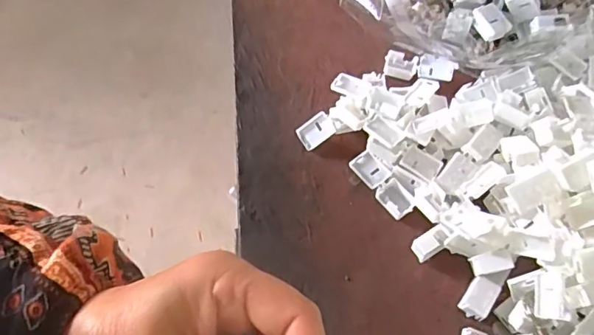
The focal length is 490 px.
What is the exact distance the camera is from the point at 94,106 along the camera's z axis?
123.8cm

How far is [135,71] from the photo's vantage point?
4.221 ft

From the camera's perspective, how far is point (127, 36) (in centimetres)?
131.9

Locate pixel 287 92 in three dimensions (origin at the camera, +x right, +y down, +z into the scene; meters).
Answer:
(-0.008, -0.062, 0.410)

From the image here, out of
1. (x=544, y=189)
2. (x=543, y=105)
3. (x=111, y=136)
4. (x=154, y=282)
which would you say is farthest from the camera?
(x=111, y=136)

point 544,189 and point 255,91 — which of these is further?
point 255,91

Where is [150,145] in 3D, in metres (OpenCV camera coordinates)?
(-0.363, -0.054, 1.224)

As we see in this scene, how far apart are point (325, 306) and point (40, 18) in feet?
4.51

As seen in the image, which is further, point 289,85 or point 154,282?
point 289,85

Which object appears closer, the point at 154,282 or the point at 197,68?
the point at 154,282

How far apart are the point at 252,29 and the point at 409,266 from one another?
0.792ft

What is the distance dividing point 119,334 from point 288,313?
6.9 centimetres

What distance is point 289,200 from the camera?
0.36 meters

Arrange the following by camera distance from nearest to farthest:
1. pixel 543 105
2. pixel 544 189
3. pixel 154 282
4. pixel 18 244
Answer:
1. pixel 154 282
2. pixel 18 244
3. pixel 544 189
4. pixel 543 105

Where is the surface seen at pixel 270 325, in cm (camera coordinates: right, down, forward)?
(-1.0, 6.2, 19.4)

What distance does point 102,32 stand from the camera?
1.35 metres

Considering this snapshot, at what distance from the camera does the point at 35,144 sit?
3.882 ft

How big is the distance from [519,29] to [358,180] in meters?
0.18

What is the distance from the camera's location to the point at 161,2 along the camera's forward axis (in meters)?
1.37

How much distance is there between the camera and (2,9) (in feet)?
4.59

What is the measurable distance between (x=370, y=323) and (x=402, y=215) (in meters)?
0.08

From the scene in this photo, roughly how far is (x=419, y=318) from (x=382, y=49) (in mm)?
218

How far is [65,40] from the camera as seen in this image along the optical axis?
4.405 ft
